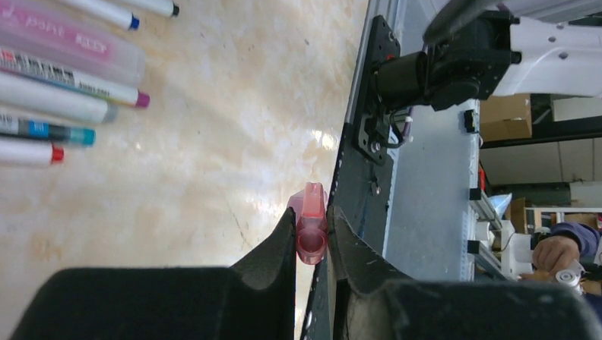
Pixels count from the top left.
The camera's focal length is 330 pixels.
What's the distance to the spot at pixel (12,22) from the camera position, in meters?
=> 0.144
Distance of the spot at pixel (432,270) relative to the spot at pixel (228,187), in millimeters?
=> 432
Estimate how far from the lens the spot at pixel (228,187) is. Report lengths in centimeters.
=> 24.1
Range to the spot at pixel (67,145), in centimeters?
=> 16.7
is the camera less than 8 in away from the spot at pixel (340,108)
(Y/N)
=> N.
